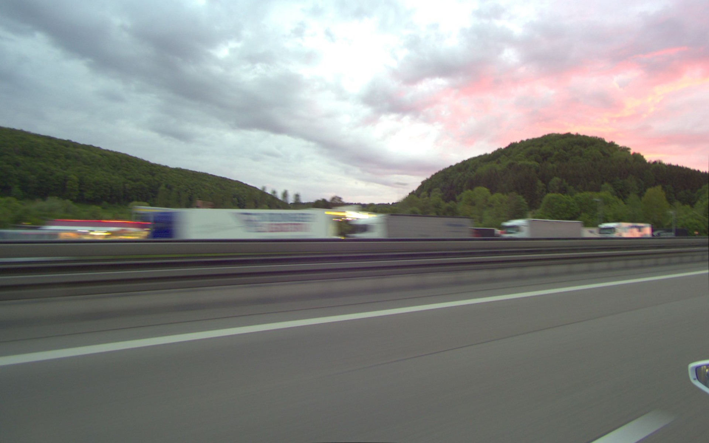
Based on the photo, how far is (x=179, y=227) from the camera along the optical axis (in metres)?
29.8

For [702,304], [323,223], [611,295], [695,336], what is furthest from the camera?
[323,223]

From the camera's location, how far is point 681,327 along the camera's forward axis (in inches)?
231

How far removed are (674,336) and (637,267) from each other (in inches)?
470

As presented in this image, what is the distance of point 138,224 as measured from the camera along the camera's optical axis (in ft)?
208

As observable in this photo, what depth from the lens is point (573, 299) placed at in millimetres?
8236

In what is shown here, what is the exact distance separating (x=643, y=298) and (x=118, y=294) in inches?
414

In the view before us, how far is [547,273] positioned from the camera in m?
12.7

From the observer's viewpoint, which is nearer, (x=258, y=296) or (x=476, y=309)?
(x=476, y=309)

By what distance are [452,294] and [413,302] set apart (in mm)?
1529

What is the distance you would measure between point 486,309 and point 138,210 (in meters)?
68.0

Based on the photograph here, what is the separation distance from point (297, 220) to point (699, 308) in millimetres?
30113

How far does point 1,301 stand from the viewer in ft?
15.8

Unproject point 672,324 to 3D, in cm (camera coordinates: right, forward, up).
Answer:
(518, 597, -159)

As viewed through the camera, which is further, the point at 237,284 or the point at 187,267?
the point at 187,267

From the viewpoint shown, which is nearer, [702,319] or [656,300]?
[702,319]

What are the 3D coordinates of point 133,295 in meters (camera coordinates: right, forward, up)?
(-3.44, 5.58, -1.06)

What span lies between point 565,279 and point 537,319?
619 centimetres

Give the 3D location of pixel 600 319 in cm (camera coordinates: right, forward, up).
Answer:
(419, 625, -158)

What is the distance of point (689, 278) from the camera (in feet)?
39.8

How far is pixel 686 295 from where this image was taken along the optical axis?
8665 mm

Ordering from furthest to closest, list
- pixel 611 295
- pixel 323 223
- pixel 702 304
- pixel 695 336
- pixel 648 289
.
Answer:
pixel 323 223 → pixel 648 289 → pixel 611 295 → pixel 702 304 → pixel 695 336

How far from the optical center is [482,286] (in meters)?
9.76
